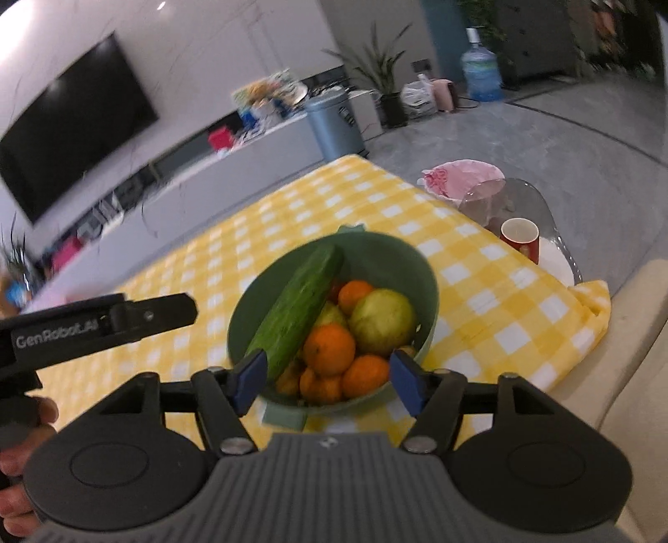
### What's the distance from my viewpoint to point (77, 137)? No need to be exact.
Roughly 130 cm.

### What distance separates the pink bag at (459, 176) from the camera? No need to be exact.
The camera is 86 cm from the pink bag at (459, 176).

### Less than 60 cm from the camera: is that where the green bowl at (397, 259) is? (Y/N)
Y

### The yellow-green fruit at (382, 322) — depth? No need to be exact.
The yellow-green fruit at (382, 322) sits about 27 cm away.

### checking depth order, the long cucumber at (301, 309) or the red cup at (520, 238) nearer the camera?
It looks like the long cucumber is nearer.

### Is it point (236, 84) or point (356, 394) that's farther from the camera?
Point (236, 84) is more distant.

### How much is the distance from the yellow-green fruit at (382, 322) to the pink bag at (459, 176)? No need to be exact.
Just about 78 cm.

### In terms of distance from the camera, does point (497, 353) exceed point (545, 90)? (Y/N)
N

